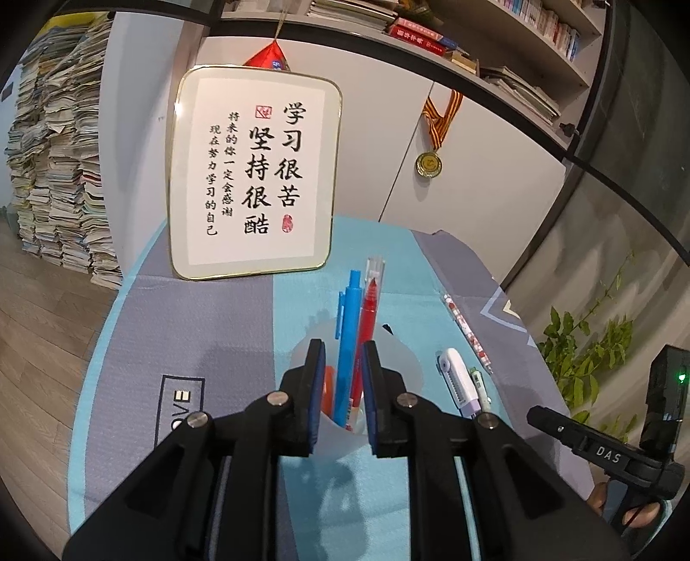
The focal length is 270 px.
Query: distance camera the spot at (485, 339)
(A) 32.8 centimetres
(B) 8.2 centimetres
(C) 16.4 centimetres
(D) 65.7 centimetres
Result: A
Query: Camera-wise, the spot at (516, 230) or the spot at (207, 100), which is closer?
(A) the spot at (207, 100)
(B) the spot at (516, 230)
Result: A
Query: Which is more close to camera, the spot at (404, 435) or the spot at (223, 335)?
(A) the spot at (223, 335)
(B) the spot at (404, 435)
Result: B
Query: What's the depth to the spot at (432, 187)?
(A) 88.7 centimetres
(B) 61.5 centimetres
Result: B
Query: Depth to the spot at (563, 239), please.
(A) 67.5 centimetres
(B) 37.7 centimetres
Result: A
